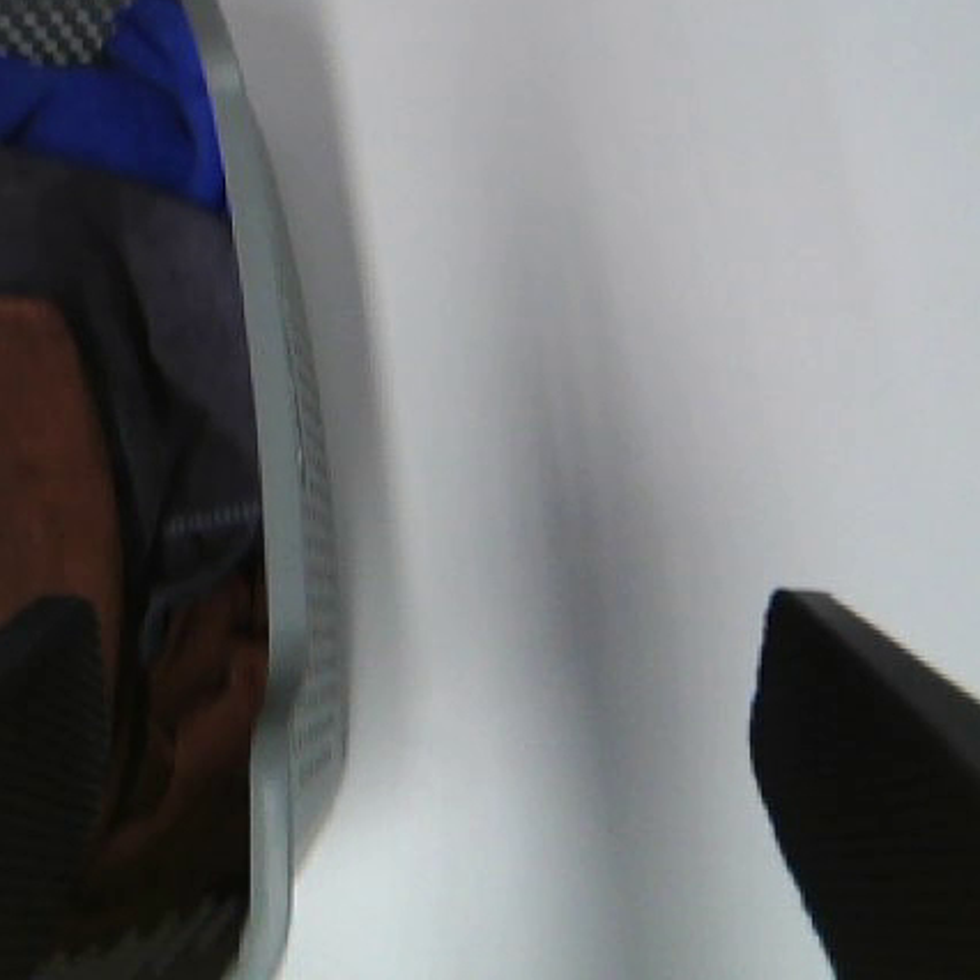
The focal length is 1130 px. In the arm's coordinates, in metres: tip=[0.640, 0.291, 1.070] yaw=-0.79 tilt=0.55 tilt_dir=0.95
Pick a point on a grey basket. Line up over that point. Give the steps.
Grey basket: pixel (270, 454)
Spot straight below the gripper: (493, 612)
Offset right in the picture ≈ -0.057 m
Offset up in the picture ≈ 0.045 m
Picture right, in the arm's axes = (cos(yaw), sin(yaw)) = (cos(-0.79), sin(-0.79)) = (0.704, -0.710)
Picture up, in the arm's axes = (-sin(yaw), cos(yaw)) = (0.710, 0.704)
Move = offset right × picture right + offset up × picture up = -0.057 × (0.704, -0.710) + 0.045 × (0.710, 0.704) = (-0.008, 0.072) m
Goal = tip + move = (0.640, 0.291) + (-0.008, 0.072) = (0.632, 0.363) m
Length of the move = √((-0.008)² + 0.072²) = 0.072 m
Lined up before the move (within 0.02 m)? 0.072 ≥ 0.02, so no
